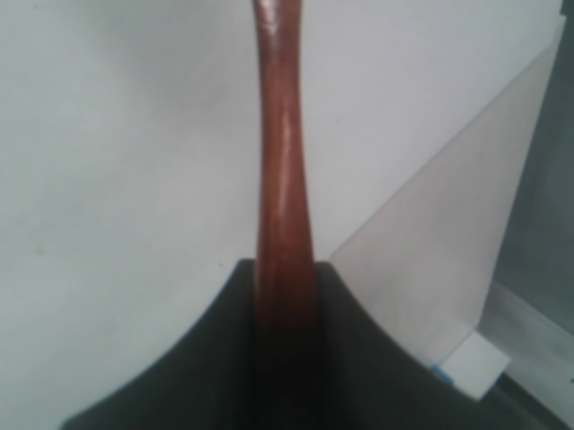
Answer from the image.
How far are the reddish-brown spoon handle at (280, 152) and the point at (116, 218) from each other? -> 19.6 cm
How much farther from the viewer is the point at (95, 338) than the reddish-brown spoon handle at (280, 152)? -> 20.3 cm
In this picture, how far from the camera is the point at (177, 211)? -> 29.6 cm
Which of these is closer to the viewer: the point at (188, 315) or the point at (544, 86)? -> the point at (188, 315)
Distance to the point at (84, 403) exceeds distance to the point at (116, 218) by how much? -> 5.9 cm
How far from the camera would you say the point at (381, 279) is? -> 59.3 cm
